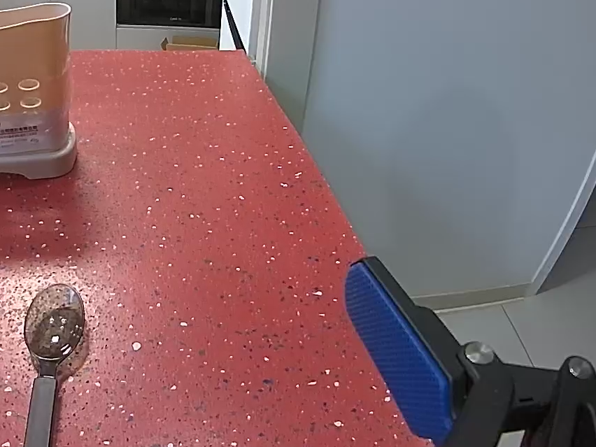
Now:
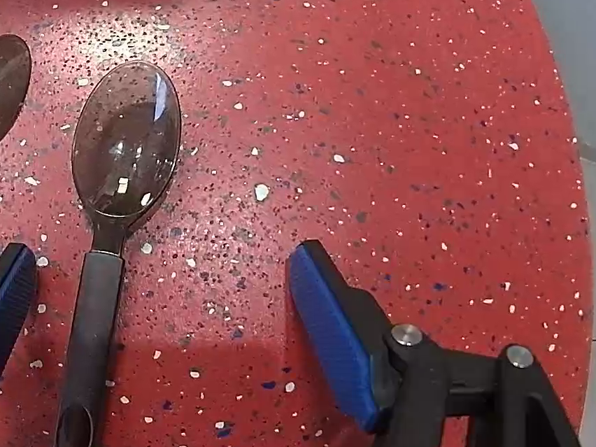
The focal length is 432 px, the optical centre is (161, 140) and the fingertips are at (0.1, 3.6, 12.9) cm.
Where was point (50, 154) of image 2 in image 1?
[10, 335]
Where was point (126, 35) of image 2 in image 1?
[51, 273]
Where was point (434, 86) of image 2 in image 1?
[249, 275]
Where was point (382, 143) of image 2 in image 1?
[212, 313]
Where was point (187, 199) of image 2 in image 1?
[91, 353]
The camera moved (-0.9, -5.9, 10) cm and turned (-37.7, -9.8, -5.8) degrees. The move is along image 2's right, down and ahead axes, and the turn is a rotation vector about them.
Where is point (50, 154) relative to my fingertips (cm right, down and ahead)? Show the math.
In image 1: (10, 335)
Lens distortion: too large to triangulate
Depth ≈ 14.1 cm
Right of the camera = (x − centre x) × depth ÷ focal length = (50 − 161) × 14.1 ÷ 432 = -3.6 cm
Down from the camera = (y − centre y) × depth ÷ focal length = (154 − 140) × 14.1 ÷ 432 = 0.5 cm
Offset = (right, down, depth) − fingertips = (-3.6, 0.5, 14.1) − (0.1, 3.6, 12.9) = (-3.7, -3.1, 1.2) cm
If I closed now, would that point be between the fingertips? no
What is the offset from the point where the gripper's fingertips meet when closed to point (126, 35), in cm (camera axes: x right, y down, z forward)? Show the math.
In image 1: (51, 273)
Lens distortion: too large to triangulate
Depth ≈ 16.1 cm
Right of the camera = (x − centre x) × depth ÷ focal length = (126 − 161) × 16.1 ÷ 432 = -1.3 cm
Down from the camera = (y − centre y) × depth ÷ focal length = (35 − 140) × 16.1 ÷ 432 = -3.9 cm
Offset = (right, down, depth) − fingertips = (-1.3, -3.9, 16.1) − (0.1, 3.6, 12.9) = (-1.4, -7.5, 3.2) cm
If I closed now, would that point be between the fingertips? no
